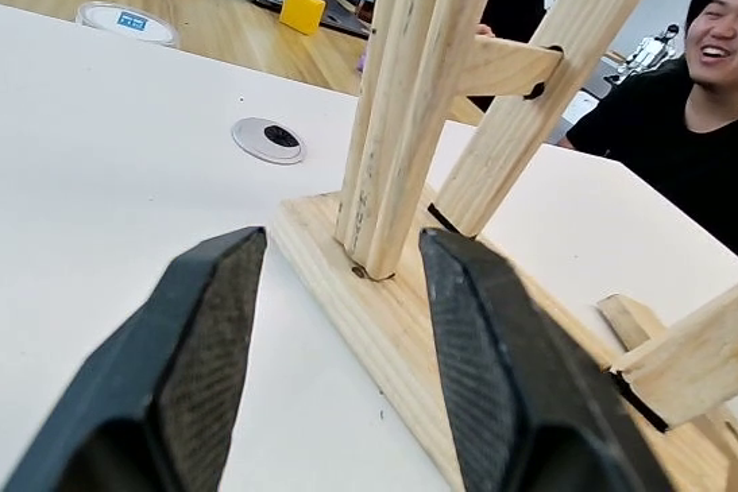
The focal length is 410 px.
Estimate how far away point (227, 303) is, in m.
0.075
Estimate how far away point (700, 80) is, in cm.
82.8
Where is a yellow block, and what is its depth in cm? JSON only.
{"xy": [302, 10], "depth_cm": 64.4}
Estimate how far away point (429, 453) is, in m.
0.176
